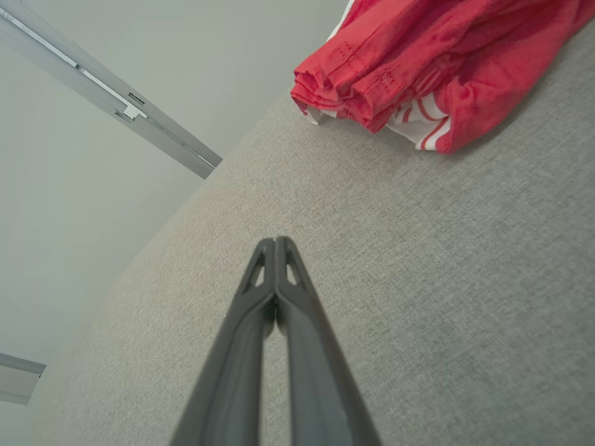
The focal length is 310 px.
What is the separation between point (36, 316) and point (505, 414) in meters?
1.212

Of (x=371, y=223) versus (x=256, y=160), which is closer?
(x=371, y=223)

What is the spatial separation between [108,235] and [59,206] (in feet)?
0.446

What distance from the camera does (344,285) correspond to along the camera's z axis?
181 millimetres

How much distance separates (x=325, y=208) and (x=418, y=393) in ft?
0.403

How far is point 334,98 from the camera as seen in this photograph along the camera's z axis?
185mm

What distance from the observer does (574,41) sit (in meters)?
0.168

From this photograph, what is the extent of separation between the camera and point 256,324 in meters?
0.070

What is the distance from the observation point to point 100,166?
2.216 ft

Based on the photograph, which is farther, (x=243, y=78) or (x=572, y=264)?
(x=243, y=78)

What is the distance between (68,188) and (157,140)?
252 mm

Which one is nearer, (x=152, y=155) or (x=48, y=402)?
(x=48, y=402)

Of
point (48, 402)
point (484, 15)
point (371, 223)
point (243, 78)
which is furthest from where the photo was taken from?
point (243, 78)

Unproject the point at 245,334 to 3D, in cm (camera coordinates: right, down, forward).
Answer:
(-1.1, 2.5, 6.7)

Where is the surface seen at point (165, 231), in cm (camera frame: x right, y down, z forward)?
(-19.1, 1.3, 43.1)

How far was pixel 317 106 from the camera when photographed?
0.235 m

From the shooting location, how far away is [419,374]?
0.139 meters

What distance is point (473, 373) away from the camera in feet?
0.421

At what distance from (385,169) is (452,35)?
78mm

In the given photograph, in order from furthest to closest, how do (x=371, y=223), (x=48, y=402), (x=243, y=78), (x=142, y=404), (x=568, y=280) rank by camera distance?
(x=243, y=78) > (x=48, y=402) > (x=142, y=404) > (x=371, y=223) > (x=568, y=280)

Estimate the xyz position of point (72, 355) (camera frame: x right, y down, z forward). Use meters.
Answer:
(-0.352, 0.210, 0.441)

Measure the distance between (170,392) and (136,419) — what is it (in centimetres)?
5.1

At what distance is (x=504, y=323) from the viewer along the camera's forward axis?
13.0cm
